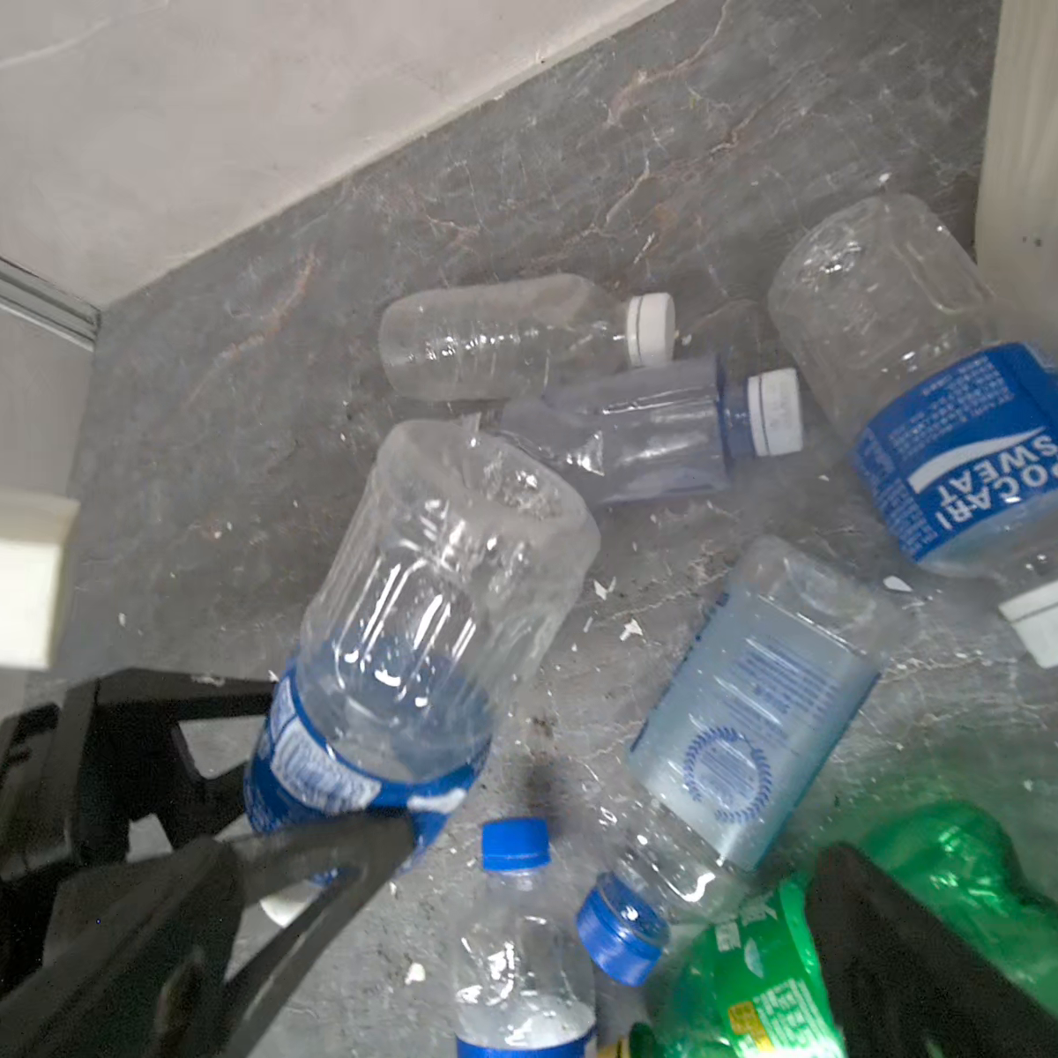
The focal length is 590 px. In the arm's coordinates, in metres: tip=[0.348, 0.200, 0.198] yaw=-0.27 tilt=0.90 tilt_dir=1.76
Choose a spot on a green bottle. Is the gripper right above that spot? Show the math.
Green bottle: pixel (746, 1004)
Where the gripper would land: (703, 794)
Error right in the image ≈ 0.007 m
Error up in the image ≈ -0.056 m
Image right, in the arm's axes = (cos(yaw), sin(yaw)) = (cos(-0.27), sin(-0.27)) = (0.964, -0.267)
Image up, in the arm's axes = (-sin(yaw), cos(yaw)) = (0.267, 0.964)
Move = error right * image right + error up * image up = 0.007 * (0.964, -0.267) + (-0.056) * (0.267, 0.964) = (-0.008, -0.056) m
Goal = tip + move = (0.348, 0.200) + (-0.008, -0.056) = (0.340, 0.144) m
Length of the move = sqrt((-0.008)^2 + (-0.056)^2) = 0.057 m
Lined up (within 0.02 m)? 0.057 >= 0.02, so no
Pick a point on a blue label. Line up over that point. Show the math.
Blue label: pixel (987, 438)
Where the gripper would land: (703, 794)
Error right in the image ≈ 0.097 m
Error up in the image ≈ 0.097 m
Image right, in the arm's axes = (cos(yaw), sin(yaw)) = (cos(-0.27), sin(-0.27)) = (0.964, -0.267)
Image up, in the arm's axes = (-sin(yaw), cos(yaw)) = (0.267, 0.964)
Move = error right * image right + error up * image up = 0.097 * (0.964, -0.267) + 0.097 * (0.267, 0.964) = (0.119, 0.068) m
Goal = tip + move = (0.348, 0.200) + (0.119, 0.068) = (0.467, 0.268) m
Length of the move = sqrt(0.119^2 + 0.068^2) = 0.137 m
Already lined up (within 0.02 m)? 0.137 >= 0.02, so no
